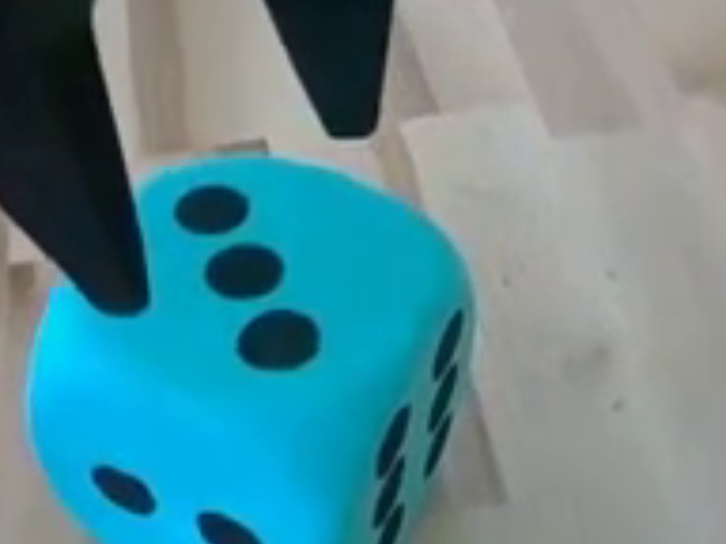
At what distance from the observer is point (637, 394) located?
13.60 inches

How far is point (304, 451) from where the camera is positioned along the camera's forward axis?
23.8cm

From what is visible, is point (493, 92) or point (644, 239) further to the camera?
point (493, 92)

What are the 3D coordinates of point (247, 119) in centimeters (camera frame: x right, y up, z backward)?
(-4.0, 5.2, -42.9)

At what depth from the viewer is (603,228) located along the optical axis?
1.280 feet

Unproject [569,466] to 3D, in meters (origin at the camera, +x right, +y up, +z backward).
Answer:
(0.050, -0.050, -0.328)

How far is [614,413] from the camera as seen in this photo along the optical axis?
13.39 inches

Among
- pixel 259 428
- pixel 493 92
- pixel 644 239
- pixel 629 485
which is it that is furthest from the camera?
pixel 493 92

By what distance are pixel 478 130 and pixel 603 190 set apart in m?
0.046

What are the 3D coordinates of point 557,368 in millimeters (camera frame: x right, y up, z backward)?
(50, -27, -352)

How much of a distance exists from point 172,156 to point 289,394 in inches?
7.58

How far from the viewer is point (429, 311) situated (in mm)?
259

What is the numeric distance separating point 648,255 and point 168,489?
0.180 m

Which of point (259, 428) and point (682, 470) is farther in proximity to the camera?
point (682, 470)

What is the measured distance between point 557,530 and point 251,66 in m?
0.211

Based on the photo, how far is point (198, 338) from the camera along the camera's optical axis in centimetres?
25.1

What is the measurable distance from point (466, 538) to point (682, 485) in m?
0.054

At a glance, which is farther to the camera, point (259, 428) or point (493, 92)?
point (493, 92)

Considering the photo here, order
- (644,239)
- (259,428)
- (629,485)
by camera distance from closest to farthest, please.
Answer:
(259,428), (629,485), (644,239)

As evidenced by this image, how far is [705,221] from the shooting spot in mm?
391

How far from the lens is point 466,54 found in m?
0.451

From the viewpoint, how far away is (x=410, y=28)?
46.2cm

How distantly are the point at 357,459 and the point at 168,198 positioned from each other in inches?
3.08
